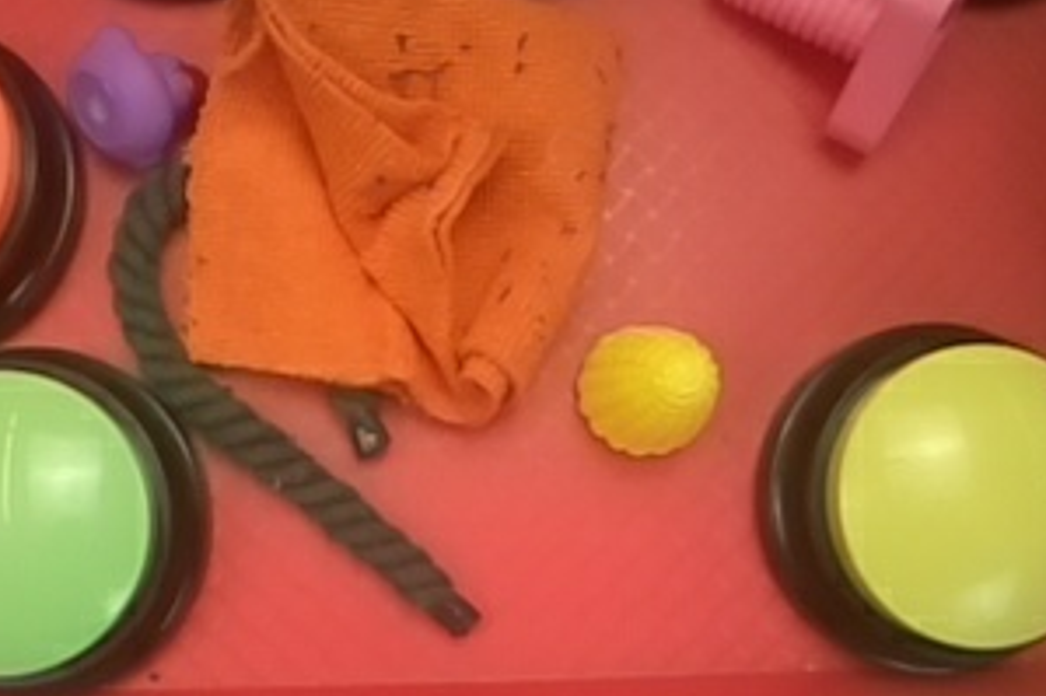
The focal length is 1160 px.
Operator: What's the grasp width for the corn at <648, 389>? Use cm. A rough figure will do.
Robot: 3
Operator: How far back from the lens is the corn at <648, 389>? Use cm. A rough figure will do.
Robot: 27
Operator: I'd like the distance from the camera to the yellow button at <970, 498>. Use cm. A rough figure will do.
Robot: 26
